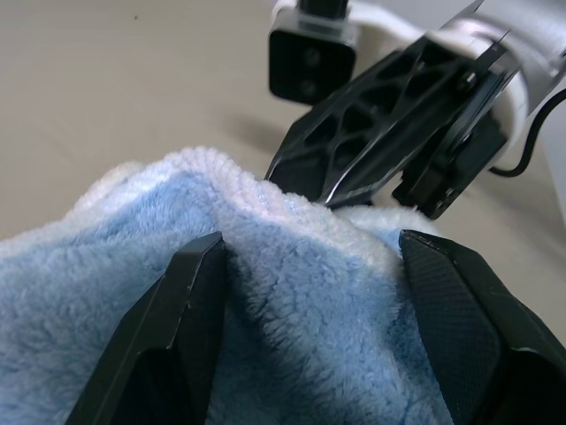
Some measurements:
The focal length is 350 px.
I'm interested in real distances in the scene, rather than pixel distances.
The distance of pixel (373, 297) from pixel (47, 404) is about 74 mm.
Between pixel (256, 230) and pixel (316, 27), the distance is 92 mm.
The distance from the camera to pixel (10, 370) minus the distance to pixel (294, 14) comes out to -72 mm.
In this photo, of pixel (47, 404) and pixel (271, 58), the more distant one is pixel (271, 58).
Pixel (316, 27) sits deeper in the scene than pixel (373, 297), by 46 mm.
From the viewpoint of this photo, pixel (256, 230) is 89 mm away.
